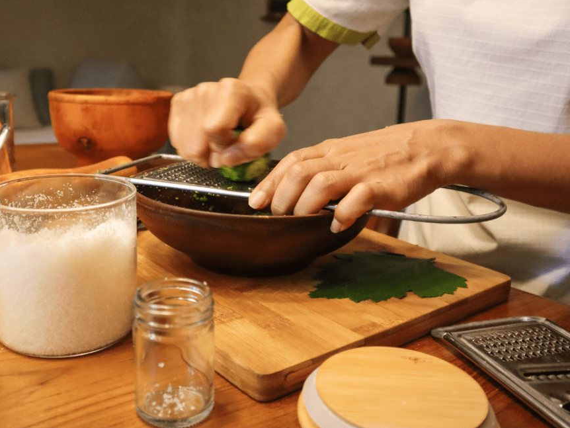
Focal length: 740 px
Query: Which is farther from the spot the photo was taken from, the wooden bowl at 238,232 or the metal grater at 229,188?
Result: The metal grater.
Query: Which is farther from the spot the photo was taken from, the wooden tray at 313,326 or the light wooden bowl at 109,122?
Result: The light wooden bowl.
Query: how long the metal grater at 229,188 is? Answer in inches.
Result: 14.8 inches.
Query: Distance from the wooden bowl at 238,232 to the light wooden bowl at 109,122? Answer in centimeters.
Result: 40.3 centimeters.
